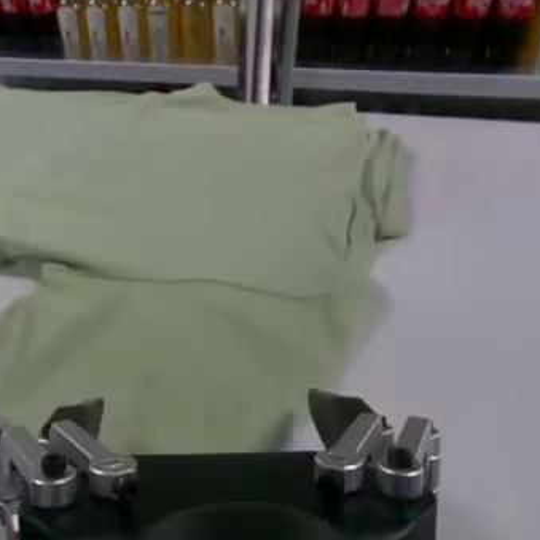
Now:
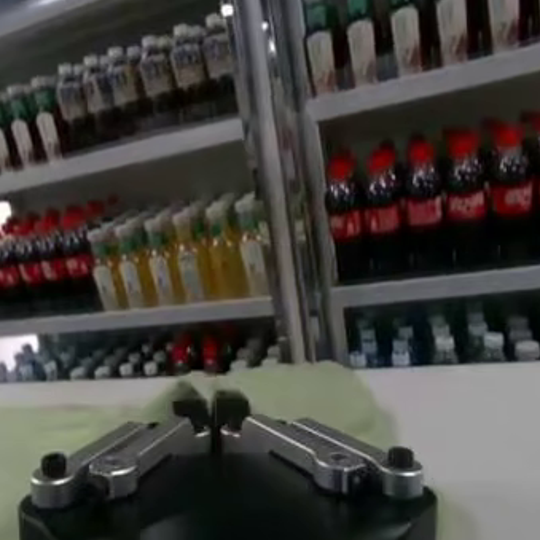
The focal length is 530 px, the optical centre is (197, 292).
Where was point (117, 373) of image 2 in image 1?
hidden
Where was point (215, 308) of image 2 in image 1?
[179, 71]
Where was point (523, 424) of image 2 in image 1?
[437, 150]
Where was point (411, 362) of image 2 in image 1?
hidden
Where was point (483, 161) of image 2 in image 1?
out of view
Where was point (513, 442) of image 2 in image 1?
[428, 158]
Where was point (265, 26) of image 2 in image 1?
out of view
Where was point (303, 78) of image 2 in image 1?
out of view
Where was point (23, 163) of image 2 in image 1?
out of view
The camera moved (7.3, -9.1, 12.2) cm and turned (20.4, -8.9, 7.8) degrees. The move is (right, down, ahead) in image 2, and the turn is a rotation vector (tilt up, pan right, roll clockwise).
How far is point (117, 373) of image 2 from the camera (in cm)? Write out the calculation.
In image 1: hidden, so can't triangulate
Depth ≈ 131.6 cm
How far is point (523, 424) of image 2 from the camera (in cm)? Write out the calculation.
In image 1: (437, 150)
Lens distortion: small
With the camera's turn undone = (437, 150) rotated by (-20.4, 8.9, -7.8) degrees = (522, 300)
Shift in y = 300 - 424 = -124 px
Pixels from centre = 300 - 292 = 8 px
Depth = (focal length · move down - pixels from centre · move ahead) / shift = (530 · (-9.1) - 8 · 12.2) / (-124) = (-4823 - 97.6) / (-124) = -4920.6 / (-124) = 39.7 cm
